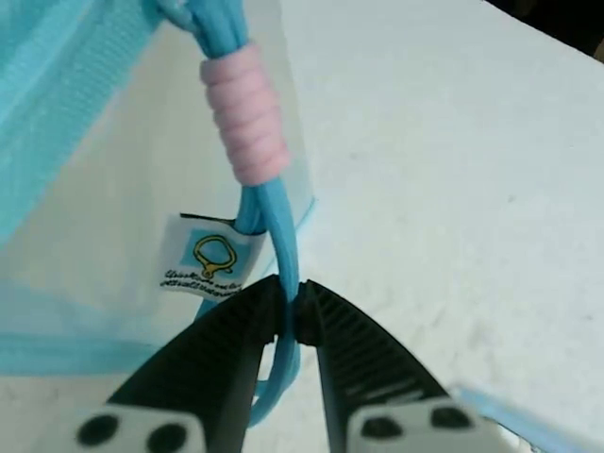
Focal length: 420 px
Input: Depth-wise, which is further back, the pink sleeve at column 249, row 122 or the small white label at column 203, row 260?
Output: The small white label.
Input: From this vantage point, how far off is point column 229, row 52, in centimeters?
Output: 10.0 cm.
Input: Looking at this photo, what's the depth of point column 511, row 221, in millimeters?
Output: 292 mm.
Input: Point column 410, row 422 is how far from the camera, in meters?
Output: 0.076 m.
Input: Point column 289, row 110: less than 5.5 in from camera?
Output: No.
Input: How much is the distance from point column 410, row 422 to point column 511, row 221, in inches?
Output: 9.8 in.
